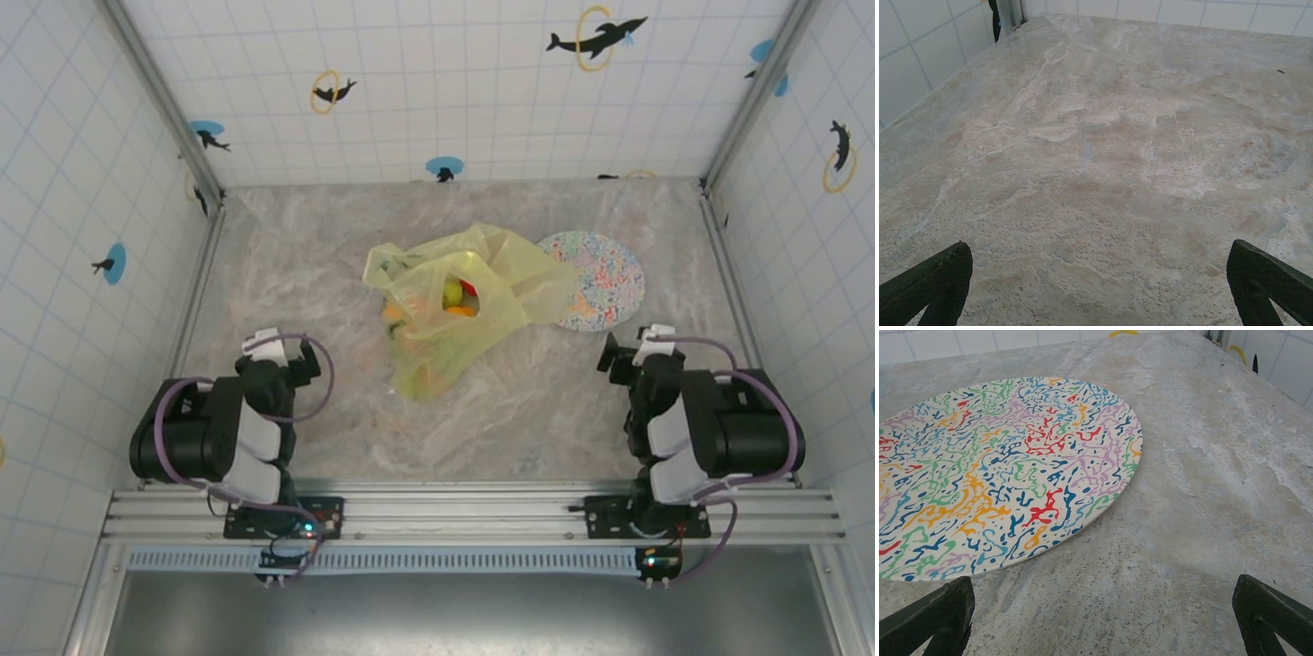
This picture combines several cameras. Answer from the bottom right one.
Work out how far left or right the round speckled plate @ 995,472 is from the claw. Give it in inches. 3.3 in left
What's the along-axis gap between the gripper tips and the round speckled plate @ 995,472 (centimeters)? 12.0 cm
